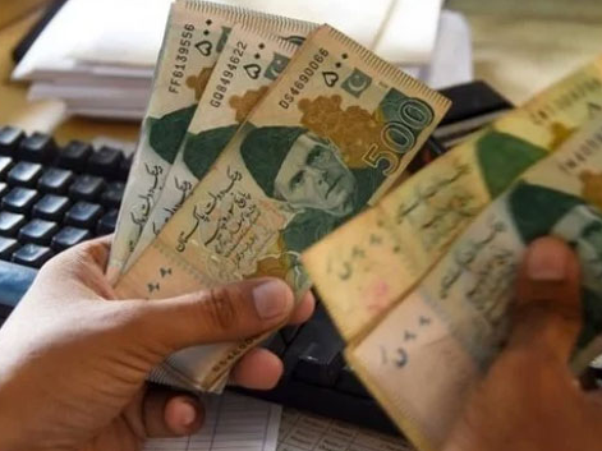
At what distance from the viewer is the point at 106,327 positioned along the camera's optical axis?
536mm

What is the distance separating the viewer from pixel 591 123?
1.51 feet

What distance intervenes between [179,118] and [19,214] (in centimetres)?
18

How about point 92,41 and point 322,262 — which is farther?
point 92,41

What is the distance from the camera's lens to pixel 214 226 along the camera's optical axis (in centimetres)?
58

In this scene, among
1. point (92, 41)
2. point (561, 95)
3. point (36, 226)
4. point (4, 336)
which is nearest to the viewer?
point (561, 95)

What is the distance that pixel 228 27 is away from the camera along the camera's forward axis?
582mm

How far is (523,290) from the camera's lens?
0.48m

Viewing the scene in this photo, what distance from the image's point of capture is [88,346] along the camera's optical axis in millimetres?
535

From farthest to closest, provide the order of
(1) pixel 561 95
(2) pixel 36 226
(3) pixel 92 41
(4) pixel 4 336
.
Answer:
(3) pixel 92 41 > (2) pixel 36 226 > (4) pixel 4 336 > (1) pixel 561 95

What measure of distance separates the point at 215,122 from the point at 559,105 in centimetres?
21

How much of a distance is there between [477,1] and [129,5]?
15.2 inches

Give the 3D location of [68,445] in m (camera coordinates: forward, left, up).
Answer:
(0.57, 0.14, -0.13)

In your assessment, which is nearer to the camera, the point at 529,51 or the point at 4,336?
the point at 4,336

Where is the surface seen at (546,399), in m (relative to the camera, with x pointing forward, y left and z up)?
(0.43, -0.11, -0.08)

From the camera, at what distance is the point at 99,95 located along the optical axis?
2.89 ft

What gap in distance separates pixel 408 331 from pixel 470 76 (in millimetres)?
460

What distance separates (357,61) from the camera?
0.55 metres

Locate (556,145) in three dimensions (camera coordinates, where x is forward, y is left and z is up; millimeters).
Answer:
(467, -121, 38)

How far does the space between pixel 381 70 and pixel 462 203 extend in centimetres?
11

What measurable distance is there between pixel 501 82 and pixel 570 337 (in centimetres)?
49

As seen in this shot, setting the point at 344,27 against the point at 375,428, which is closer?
the point at 375,428

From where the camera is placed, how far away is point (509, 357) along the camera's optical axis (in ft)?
1.48
